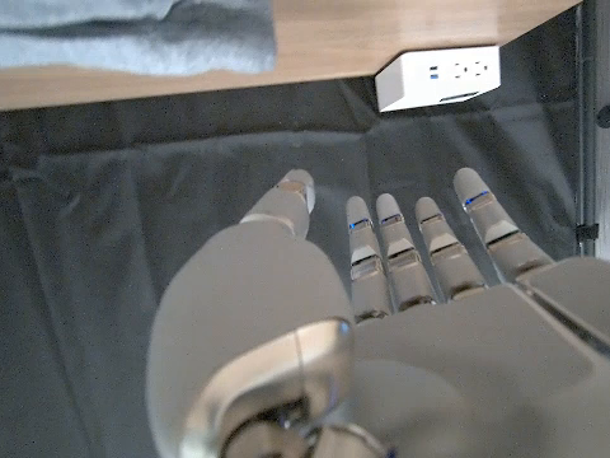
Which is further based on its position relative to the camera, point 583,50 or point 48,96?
point 583,50

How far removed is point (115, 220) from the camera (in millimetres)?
355

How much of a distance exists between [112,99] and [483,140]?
51.7 centimetres

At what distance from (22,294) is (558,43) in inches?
32.32

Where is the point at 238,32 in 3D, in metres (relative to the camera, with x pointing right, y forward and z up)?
(-0.042, 0.195, 0.117)

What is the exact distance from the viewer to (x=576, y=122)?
46.8cm

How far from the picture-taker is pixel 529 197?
46.5cm

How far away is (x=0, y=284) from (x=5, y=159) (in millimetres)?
121

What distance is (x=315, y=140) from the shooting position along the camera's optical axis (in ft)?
1.291

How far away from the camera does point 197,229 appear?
1.223ft

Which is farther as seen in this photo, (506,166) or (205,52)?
(506,166)

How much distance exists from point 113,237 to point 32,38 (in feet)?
0.727

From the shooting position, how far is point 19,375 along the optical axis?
1.129 feet

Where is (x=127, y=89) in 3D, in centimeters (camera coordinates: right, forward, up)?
(-18.3, 32.5, 13.3)

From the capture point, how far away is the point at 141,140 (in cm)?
35.6

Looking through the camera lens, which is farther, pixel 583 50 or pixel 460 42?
pixel 583 50

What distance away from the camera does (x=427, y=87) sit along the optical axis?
342mm

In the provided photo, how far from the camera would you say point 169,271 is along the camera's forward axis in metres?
0.369

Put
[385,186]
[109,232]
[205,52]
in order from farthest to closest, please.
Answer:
1. [385,186]
2. [109,232]
3. [205,52]

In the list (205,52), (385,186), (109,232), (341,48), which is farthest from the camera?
(385,186)

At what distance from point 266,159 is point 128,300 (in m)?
0.230

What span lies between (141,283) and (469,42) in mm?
482

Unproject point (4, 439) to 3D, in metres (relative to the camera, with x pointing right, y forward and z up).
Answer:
(-0.334, 0.346, -0.218)
